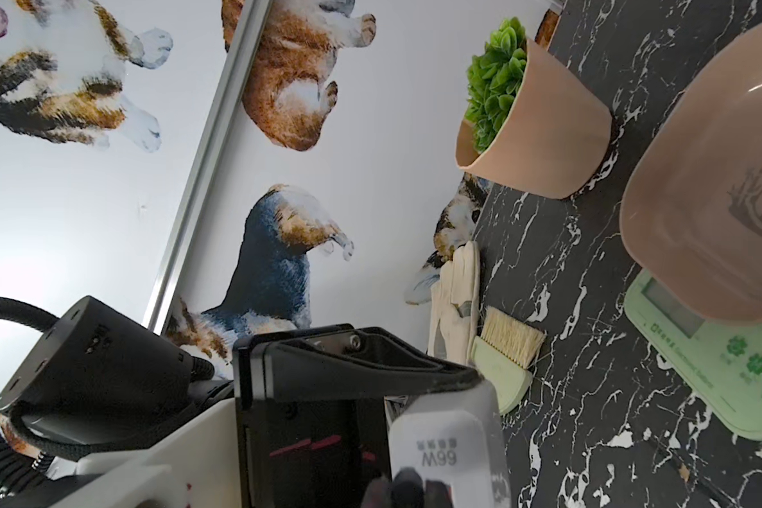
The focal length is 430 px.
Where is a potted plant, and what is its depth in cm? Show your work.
Pixel: (533, 131)
Edge pixels: (467, 72), (582, 185)
Apparent size = √((582 - 467)² + (185 - 72)²) = 161 px
Physical size ≈ 16.2 cm
Distance from the camera = focal length × physical size / apparent size = 430 × 16.2 / 161 = 43.3 cm
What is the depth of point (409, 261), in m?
0.750
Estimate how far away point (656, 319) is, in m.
0.303
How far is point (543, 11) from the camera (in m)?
0.714
